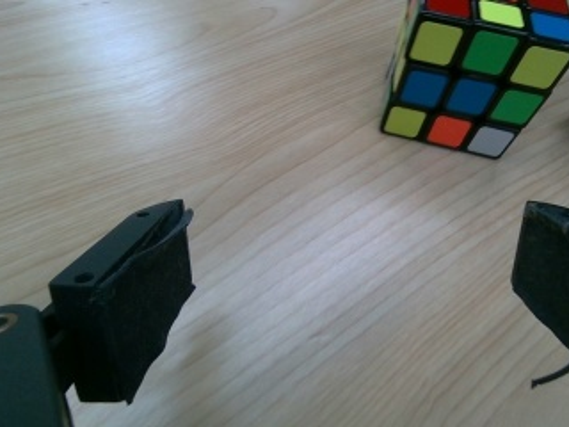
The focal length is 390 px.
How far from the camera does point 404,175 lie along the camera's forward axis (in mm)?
159

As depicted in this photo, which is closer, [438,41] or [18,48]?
[438,41]

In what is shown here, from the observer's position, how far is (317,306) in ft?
0.410

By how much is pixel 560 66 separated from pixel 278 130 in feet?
0.355

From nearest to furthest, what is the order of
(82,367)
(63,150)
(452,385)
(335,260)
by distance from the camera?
(82,367), (452,385), (335,260), (63,150)

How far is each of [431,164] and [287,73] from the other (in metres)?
0.083

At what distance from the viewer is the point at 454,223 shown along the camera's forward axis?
0.146 meters

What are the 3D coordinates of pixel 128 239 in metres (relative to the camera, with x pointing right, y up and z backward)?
(-0.030, -0.005, -0.077)

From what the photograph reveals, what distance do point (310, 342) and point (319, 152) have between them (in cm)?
8.0

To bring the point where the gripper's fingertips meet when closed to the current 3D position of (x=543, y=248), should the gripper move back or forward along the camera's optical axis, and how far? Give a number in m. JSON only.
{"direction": "back", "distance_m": 0.034}

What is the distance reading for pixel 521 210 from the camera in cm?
15.2

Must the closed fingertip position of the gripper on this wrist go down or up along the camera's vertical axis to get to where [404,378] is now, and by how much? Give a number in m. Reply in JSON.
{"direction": "down", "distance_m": 0.042}

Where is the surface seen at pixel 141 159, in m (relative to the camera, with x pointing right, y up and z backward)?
(-0.056, 0.021, -0.155)

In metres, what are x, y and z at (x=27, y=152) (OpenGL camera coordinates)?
(-0.098, 0.023, -0.154)

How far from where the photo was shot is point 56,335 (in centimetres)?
6.6

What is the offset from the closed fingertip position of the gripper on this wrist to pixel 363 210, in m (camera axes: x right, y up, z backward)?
(0.013, 0.008, -0.035)

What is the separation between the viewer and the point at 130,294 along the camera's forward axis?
72 mm

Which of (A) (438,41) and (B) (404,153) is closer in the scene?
(A) (438,41)

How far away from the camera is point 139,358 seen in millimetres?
75

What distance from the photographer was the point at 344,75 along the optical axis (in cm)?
19.4

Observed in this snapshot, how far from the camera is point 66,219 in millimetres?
139

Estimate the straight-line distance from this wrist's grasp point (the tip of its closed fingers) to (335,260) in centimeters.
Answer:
2.4

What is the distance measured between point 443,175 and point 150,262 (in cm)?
12.8

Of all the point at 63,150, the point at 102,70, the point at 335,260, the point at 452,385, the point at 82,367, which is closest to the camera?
the point at 82,367

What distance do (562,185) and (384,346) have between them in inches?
4.48

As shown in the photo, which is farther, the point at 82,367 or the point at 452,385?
the point at 452,385

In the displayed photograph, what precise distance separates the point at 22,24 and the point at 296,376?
21.2 centimetres
